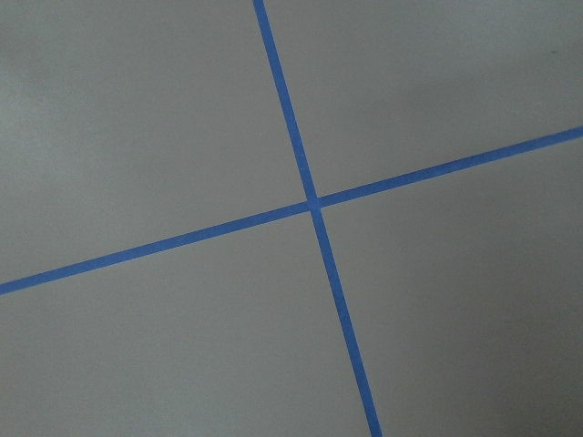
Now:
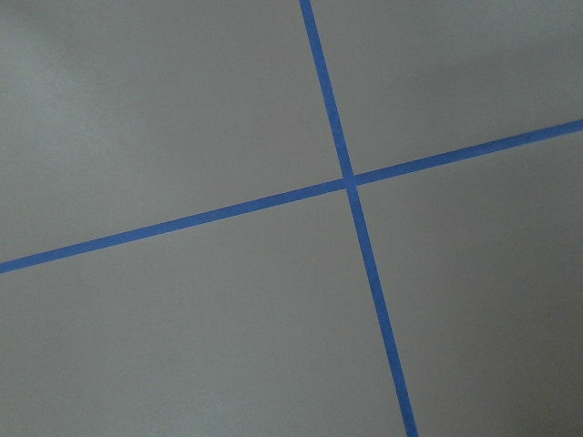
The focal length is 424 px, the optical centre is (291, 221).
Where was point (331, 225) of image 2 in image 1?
[296, 247]
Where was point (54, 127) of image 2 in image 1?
[17, 155]
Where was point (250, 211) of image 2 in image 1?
[217, 235]
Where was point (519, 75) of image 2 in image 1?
[471, 99]
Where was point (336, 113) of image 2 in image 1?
[298, 138]
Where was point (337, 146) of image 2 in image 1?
[300, 169]
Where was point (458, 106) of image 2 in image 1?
[415, 129]
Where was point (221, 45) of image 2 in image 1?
[185, 73]
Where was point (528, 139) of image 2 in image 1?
[482, 160]
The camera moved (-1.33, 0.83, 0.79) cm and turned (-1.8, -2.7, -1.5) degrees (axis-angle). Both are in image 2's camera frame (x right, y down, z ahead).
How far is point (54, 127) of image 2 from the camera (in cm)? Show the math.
Match in image 1: (17, 155)
Lens distortion: small
With the camera's turn undone = (17, 155) rotated by (1.8, 2.7, 1.5) degrees = (45, 137)
Parallax in y = 137 − 127 = 10 px
Pixels from centre = 137 − 221 = -84 px
Depth = (focal length × move down − pixels from centre × move ahead) ÷ parallax = (424 × 0.83 − (-84) × 0.79) ÷ 10 = (351.92 − (-66.36)) ÷ 10 = 418.28 ÷ 10 = 41.8 cm
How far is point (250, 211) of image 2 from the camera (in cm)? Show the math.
Match in image 1: (217, 235)
Lens distortion: small
With the camera's turn undone = (217, 235) rotated by (1.8, 2.7, 1.5) degrees = (237, 220)
Parallax in x = 237 − 250 = -13 px
Pixels from centre = 237 − 291 = -54 px
Depth = (focal length × move right − pixels from centre × move ahead) ÷ parallax = (424 × (-1.33) − (-54) × 0.79) ÷ (-13) = (-563.92 − (-42.66)) ÷ (-13) = -521.26 ÷ (-13) = 40.1 cm
